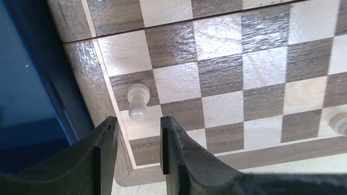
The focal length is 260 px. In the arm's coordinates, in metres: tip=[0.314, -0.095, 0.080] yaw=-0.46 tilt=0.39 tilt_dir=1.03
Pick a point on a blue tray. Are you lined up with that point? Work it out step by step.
Blue tray: pixel (20, 66)
Spot straight below the gripper: (143, 92)
Offset right in the image ≈ -0.094 m
Offset up in the image ≈ 0.008 m
Image right, in the arm's axes = (cos(yaw), sin(yaw)) = (cos(-0.46), sin(-0.46)) = (0.896, -0.444)
Image up, in the arm's axes = (-sin(yaw), cos(yaw)) = (0.444, 0.896)
Move = offset right * image right + offset up * image up = -0.094 * (0.896, -0.444) + 0.008 * (0.444, 0.896) = (-0.081, 0.049) m
New position = tip + move = (0.314, -0.095) + (-0.081, 0.049) = (0.233, -0.046) m
Distance to move = sqrt((-0.081)^2 + 0.049^2) = 0.095 m
Lined up (within 0.02 m)? 0.095 >= 0.02, so no
